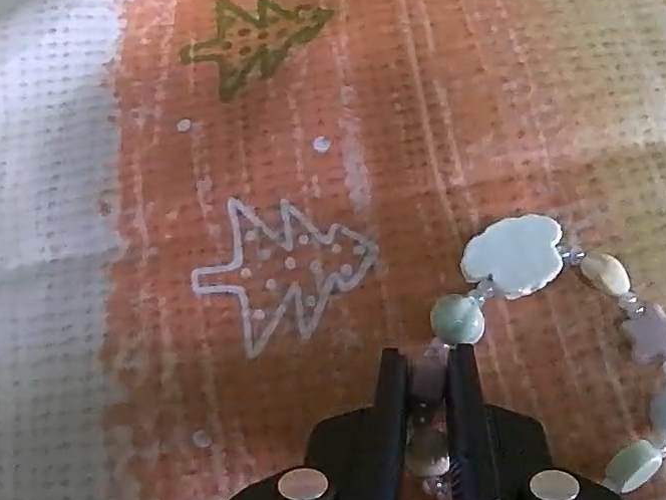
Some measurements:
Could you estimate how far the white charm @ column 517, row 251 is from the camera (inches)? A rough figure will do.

5 inches.

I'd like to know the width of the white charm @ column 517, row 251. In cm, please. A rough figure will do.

2 centimeters.

